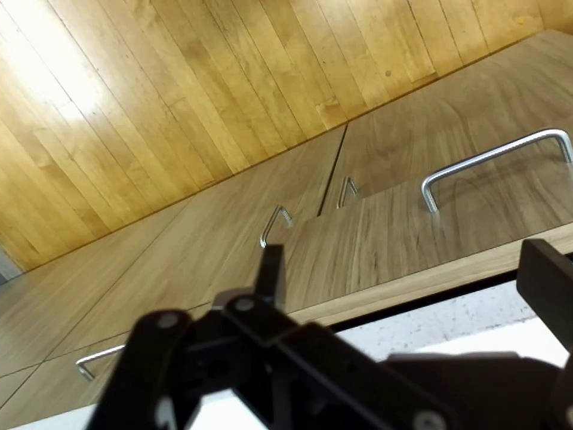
the surface at (320, 106) → the surface at (181, 98) length: 14 inches
greater camera distance (the surface at (300, 356), the surface at (5, 137)): the surface at (5, 137)
the surface at (320, 106) distance to camera: 41 inches
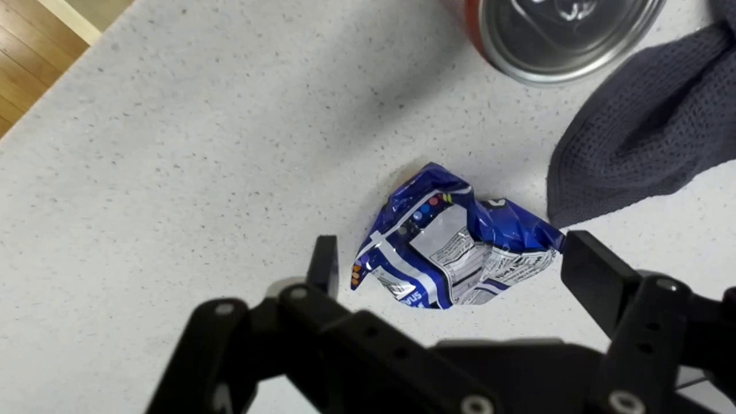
the surface at (240, 142) → the surface at (134, 388) length: 12 inches
greater camera distance (the surface at (441, 374), the surface at (463, 171)): the surface at (463, 171)
the surface at (60, 86) distance to camera: 9 inches
